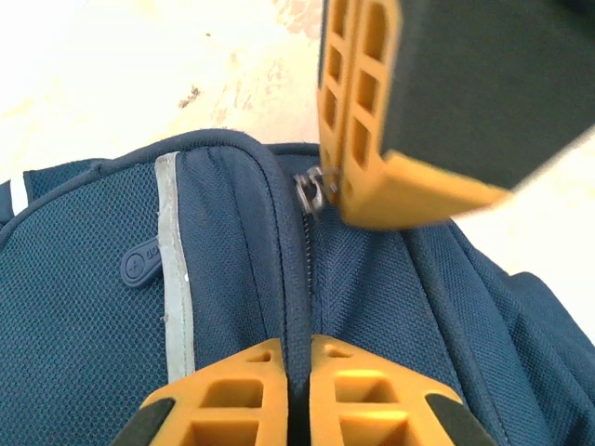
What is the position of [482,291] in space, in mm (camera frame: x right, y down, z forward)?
(65, 24, 125)

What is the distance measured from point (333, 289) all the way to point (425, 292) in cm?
2.9

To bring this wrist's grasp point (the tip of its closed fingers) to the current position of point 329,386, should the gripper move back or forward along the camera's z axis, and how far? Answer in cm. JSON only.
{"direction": "back", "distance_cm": 2.7}

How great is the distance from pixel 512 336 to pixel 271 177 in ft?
0.344

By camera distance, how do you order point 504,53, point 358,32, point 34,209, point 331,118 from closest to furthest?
point 504,53, point 358,32, point 331,118, point 34,209

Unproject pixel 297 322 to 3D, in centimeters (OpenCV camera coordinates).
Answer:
(0.1, 2.2, 7.8)

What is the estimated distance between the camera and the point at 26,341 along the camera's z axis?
0.124 m

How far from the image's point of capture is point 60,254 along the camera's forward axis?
13.3 cm

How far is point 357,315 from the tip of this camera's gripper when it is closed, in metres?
0.023

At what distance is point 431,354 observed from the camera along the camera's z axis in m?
0.102

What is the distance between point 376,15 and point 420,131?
0.027 m

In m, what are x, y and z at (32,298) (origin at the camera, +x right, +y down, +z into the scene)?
(-0.095, 0.028, 0.130)

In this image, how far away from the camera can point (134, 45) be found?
441 mm

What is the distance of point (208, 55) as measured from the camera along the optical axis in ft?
1.282

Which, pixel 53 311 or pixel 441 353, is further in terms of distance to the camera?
pixel 53 311

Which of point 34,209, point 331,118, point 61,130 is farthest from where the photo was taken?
point 61,130

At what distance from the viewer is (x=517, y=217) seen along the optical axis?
0.730ft

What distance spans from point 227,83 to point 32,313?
0.943 ft

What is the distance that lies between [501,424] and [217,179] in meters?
0.110

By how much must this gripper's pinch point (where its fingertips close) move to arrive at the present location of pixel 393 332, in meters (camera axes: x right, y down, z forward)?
(0.028, -0.002, 0.011)

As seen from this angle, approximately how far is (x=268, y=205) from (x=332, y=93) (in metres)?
0.038

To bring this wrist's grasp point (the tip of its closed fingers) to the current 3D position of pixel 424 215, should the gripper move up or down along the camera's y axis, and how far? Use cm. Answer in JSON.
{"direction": "up", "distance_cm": 3.6}

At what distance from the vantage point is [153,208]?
0.125m

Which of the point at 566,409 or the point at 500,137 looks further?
the point at 566,409

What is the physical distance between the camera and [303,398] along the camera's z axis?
7.1 cm

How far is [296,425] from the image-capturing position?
6.9 cm

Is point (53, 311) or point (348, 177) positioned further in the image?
point (53, 311)
